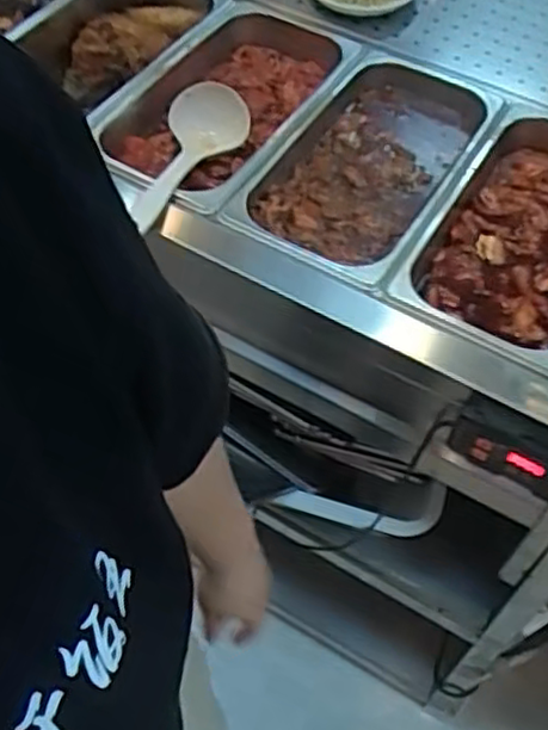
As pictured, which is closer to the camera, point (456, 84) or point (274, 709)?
point (456, 84)

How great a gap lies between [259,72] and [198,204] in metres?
0.256

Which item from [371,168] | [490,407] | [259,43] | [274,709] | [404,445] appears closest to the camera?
[490,407]

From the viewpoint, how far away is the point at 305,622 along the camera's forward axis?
4.416 feet

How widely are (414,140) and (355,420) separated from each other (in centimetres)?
31.5

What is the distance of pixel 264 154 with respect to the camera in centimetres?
84.1

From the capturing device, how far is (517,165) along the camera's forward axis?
85.0cm

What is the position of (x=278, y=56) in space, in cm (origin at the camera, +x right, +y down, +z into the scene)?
(0.6, -36.1, 94.1)

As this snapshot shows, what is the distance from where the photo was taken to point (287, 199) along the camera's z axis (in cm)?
79.2

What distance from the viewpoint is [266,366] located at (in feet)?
2.660

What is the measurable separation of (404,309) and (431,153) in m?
0.234

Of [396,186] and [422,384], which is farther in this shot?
[396,186]

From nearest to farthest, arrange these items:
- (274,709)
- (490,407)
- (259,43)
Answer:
(490,407) → (259,43) → (274,709)

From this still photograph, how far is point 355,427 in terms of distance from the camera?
2.624ft

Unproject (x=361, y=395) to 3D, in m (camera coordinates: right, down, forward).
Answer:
(0.083, 0.029, 0.760)

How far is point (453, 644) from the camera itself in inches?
48.36

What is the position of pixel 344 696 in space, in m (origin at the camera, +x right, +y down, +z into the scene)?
(0.116, 0.548, 1.326)

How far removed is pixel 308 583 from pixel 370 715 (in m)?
0.240

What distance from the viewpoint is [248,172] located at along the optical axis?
82.2 centimetres

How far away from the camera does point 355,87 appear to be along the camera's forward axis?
0.892m

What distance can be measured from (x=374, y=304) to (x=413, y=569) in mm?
453

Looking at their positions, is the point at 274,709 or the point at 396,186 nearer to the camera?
the point at 396,186

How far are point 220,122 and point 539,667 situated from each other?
1.119m
